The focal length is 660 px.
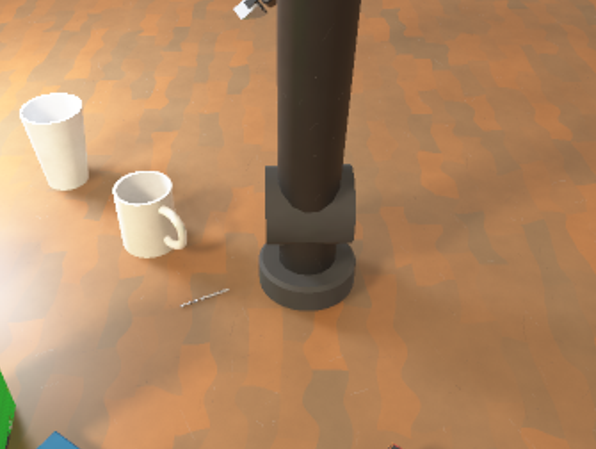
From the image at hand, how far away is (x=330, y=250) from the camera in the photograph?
0.684 meters

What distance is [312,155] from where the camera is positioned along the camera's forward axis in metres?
0.568

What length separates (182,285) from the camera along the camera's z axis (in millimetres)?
725

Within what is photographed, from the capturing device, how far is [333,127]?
0.548 meters

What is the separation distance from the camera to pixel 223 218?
2.685 feet

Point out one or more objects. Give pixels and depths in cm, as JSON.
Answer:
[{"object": "mug", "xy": [148, 220], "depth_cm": 72.6}]
